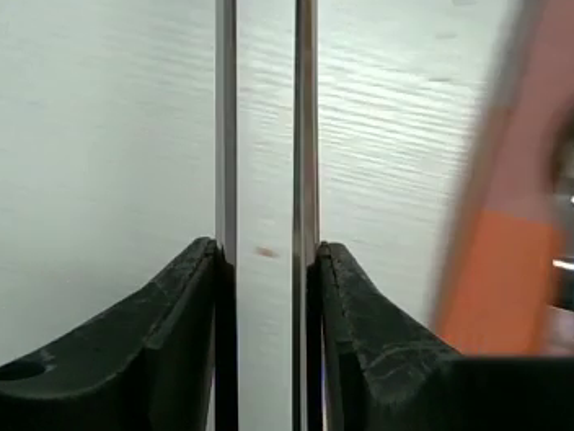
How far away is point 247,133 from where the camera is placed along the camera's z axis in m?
0.261

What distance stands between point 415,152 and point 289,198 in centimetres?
5.6

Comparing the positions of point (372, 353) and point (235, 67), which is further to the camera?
point (235, 67)

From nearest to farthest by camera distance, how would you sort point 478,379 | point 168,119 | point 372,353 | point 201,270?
point 478,379 → point 372,353 → point 201,270 → point 168,119

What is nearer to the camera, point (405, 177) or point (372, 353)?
point (372, 353)

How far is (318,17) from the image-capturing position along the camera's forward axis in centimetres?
26.2

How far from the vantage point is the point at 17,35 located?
254mm

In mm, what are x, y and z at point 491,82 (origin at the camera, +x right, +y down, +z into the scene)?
(86, -56, 265)

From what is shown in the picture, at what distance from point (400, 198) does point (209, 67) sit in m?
0.095

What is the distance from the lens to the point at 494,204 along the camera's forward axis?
0.259 m

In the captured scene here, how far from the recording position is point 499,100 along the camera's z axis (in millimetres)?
262

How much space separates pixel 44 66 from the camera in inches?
10.03

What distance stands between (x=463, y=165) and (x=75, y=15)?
17.0 centimetres

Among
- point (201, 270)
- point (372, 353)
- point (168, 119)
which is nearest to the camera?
point (372, 353)

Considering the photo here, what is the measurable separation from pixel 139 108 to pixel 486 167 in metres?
0.143

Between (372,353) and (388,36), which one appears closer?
(372,353)

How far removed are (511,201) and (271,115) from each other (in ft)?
0.341

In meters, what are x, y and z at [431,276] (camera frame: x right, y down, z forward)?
(0.060, 0.025, 0.265)

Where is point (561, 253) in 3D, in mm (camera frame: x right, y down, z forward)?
(113, 16, 263)

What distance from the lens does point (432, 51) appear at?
265 millimetres

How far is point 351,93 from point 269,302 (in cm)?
9.2

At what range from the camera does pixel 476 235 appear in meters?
0.258

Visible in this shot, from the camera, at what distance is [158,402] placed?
84 mm
